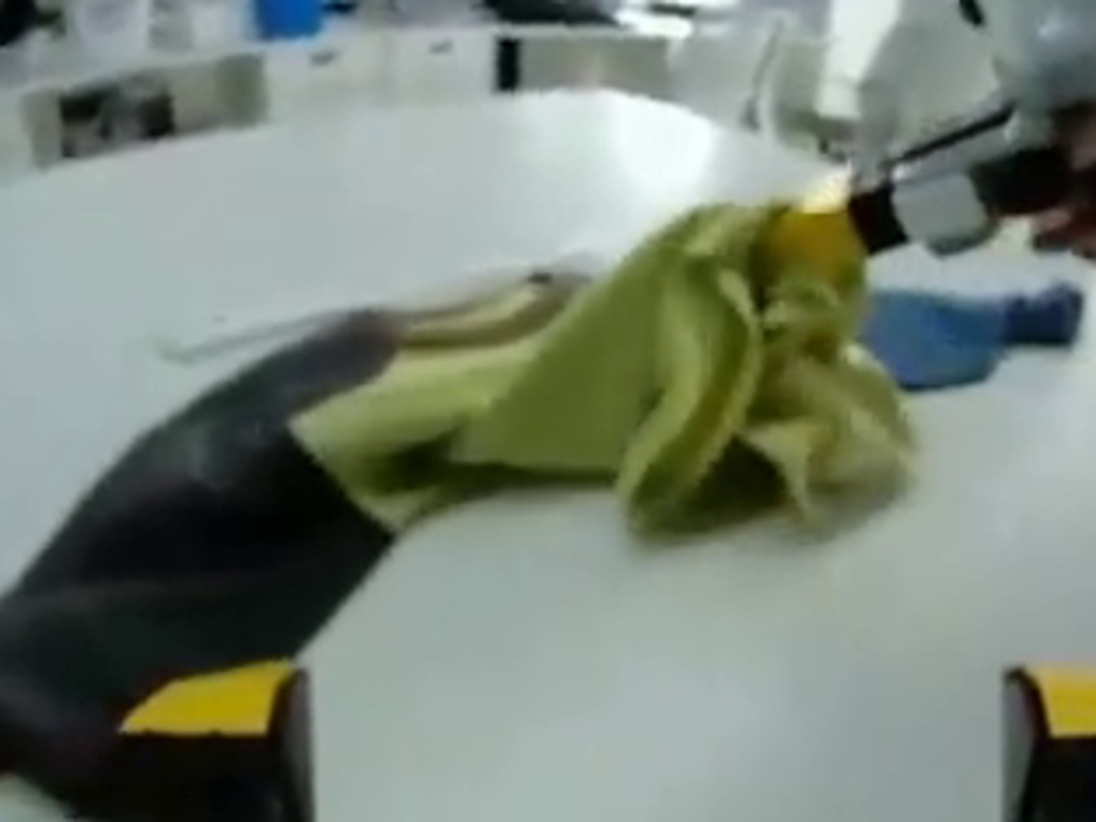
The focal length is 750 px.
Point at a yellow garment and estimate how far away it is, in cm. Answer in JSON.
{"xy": [705, 379], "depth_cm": 27.2}
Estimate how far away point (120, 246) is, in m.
0.465
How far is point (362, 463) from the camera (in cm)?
25.2
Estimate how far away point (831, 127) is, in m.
3.411
